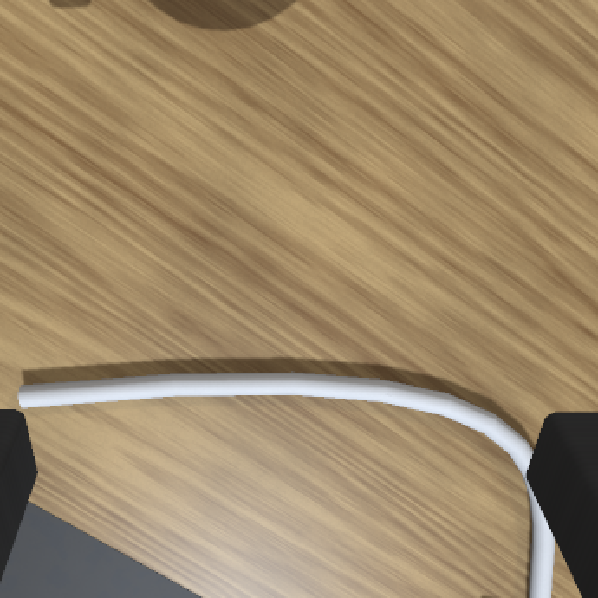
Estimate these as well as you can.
So if I just push forward from here, do I pass within 3cm of pixel x=243, y=326?
No
How far left/right must the TCP travel to sit in line with pixel x=82, y=292 (centimeters)? Round it.
Left by 5cm
Determine whether pixel x=205, y=117 is within 30cm of the end-effector fingertips.
Yes
What's the distance to pixel x=243, y=326 from the camera position (centimeters)? Round it.
~21cm
